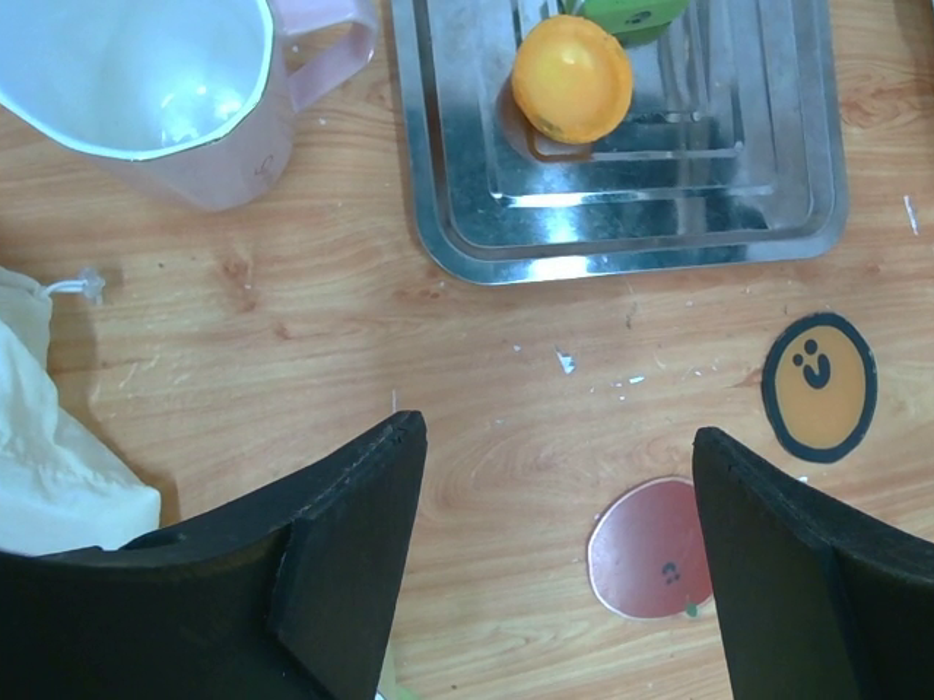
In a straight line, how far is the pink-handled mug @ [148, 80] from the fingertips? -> About 257 mm from the pink-handled mug @ [148, 80].
